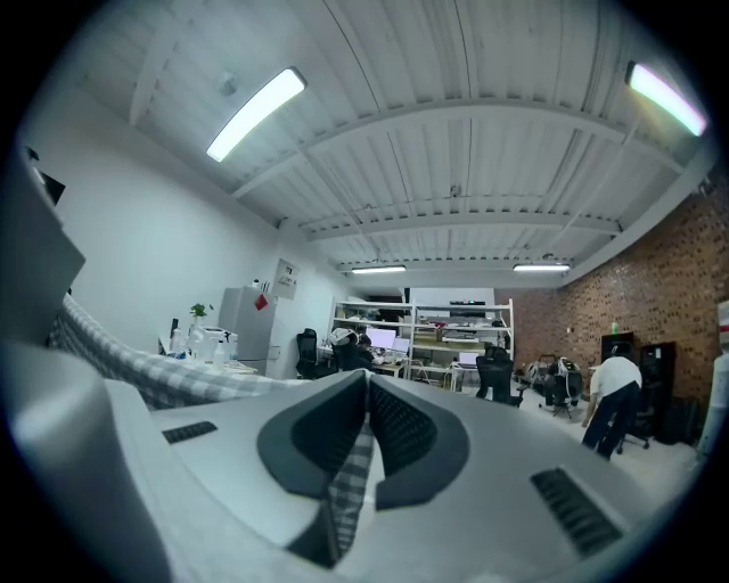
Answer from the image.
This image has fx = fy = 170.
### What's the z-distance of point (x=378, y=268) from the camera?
3287 mm

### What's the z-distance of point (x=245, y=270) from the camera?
2094 mm

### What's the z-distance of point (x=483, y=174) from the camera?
1381 mm

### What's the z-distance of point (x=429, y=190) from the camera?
1778 mm

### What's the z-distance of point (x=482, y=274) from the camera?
3330 mm

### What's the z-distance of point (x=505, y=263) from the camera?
2850 mm

